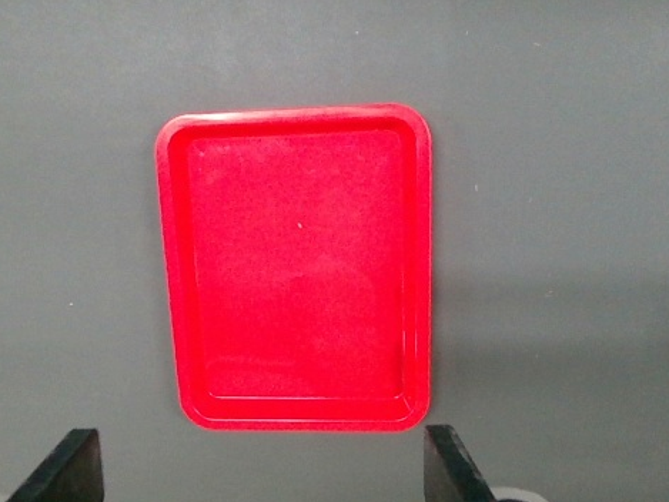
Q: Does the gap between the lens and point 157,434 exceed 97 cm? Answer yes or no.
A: No
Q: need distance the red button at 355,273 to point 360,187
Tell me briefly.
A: I can't tell, because I don't see any red button.
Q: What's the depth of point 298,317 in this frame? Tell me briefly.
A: Its depth is about 58.7 cm.
